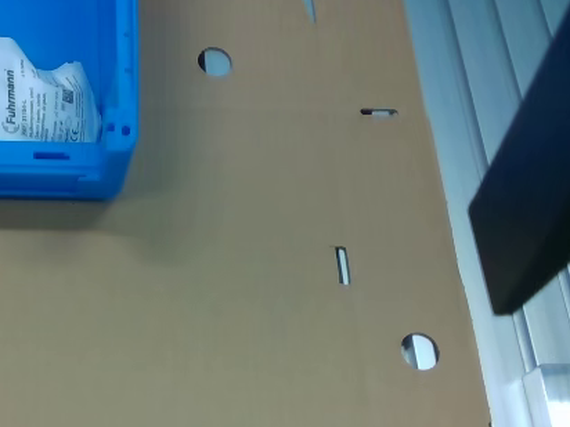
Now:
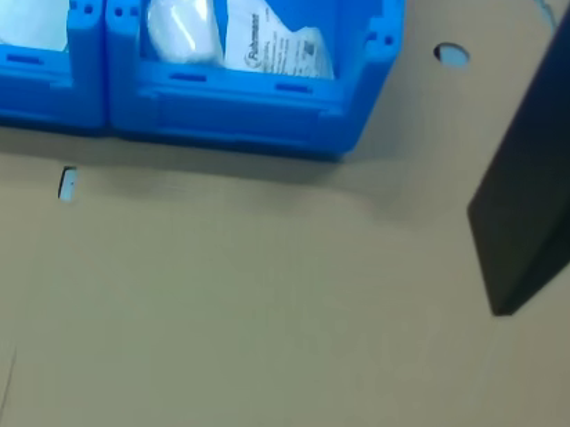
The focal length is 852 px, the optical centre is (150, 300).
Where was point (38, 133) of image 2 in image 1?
out of view
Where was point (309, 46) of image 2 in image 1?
[68, 94]
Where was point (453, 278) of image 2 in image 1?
[214, 314]
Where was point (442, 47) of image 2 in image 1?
[206, 53]
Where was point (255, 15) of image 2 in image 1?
[10, 72]
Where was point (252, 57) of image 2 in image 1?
[10, 121]
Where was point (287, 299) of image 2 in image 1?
[66, 357]
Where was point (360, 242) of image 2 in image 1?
[131, 286]
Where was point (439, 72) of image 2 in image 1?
[203, 85]
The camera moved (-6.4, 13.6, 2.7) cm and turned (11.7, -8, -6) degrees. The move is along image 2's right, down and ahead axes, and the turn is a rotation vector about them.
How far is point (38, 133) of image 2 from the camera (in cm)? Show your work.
Same point in image 1: out of view, so can't triangulate
Estimated depth ≈ 52.8 cm
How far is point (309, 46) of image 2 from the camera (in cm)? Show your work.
Same point in image 1: (68, 94)
Lens distortion: small
With the camera's turn undone = (68, 94) rotated by (-11.7, 8, 6) degrees = (200, 271)
Disparity in y = 271 − 46 = 225 px
Pixels from centre = 271 − 300 = -29 px
Depth = (focal length × move down − pixels from centre × move ahead) / disparity = (852 × 13.6 − (-29) × 2.7) / 225 = (11587.2 − (-78.3)) / 225 = 11665.5 / 225 = 51.8 cm
